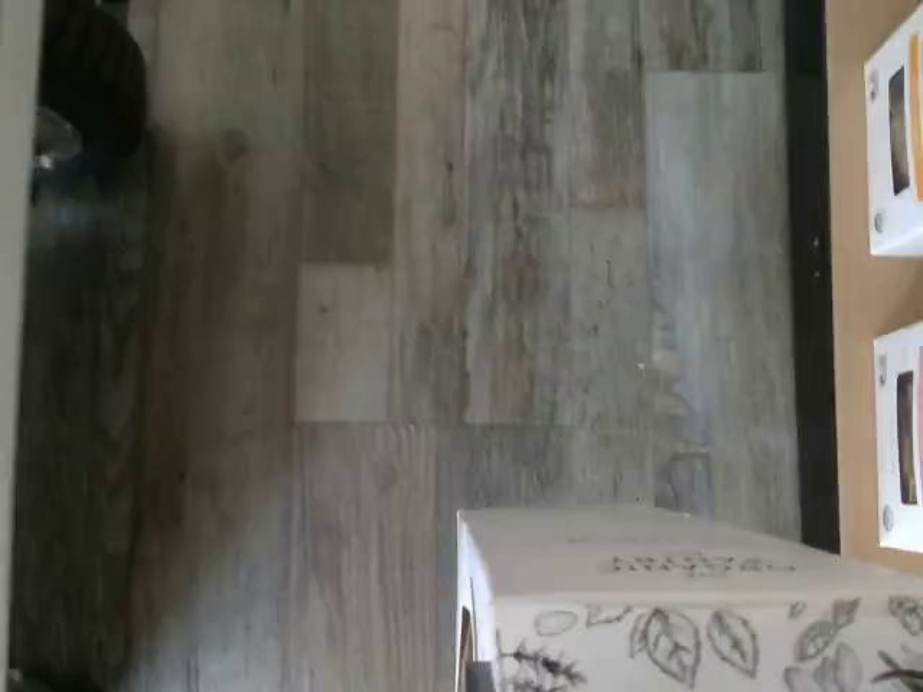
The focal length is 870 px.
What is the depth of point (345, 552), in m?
0.563
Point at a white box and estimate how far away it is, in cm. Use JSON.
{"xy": [891, 72], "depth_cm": 50.0}
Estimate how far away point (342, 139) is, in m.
0.603
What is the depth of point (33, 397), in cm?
58.3
